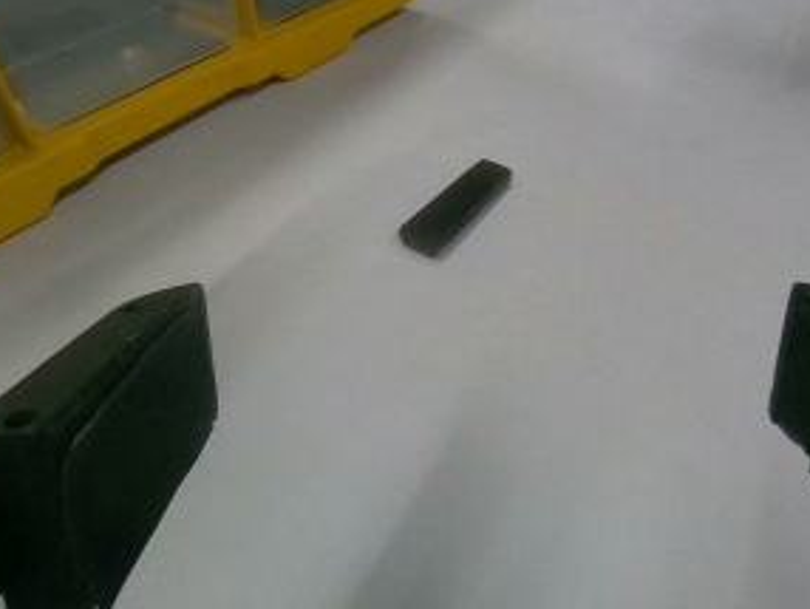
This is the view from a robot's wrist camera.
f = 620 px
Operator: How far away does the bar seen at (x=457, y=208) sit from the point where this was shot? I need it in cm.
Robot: It's 25.1 cm away.
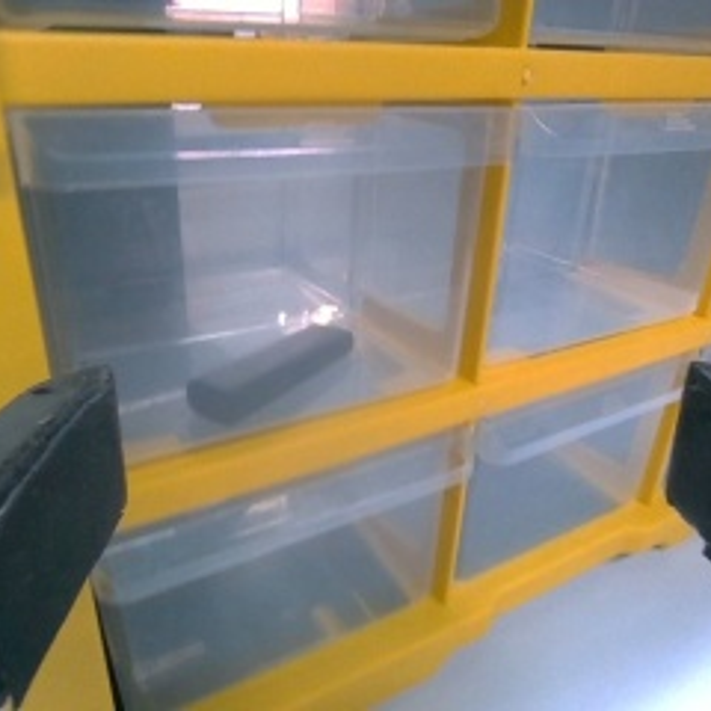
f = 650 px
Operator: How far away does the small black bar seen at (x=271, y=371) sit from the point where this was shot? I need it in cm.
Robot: It's 16.4 cm away.
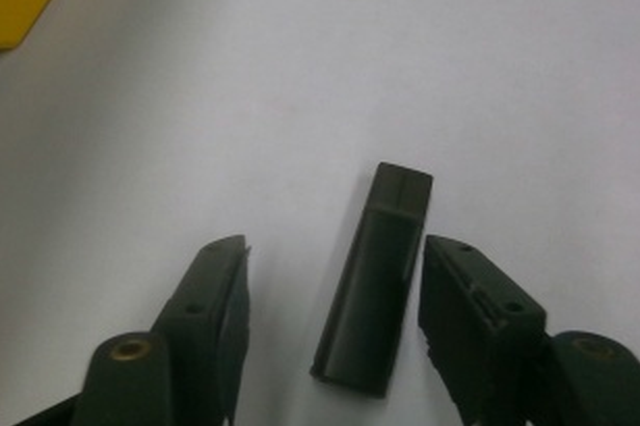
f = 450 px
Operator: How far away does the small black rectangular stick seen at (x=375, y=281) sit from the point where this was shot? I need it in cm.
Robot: It's 11.5 cm away.
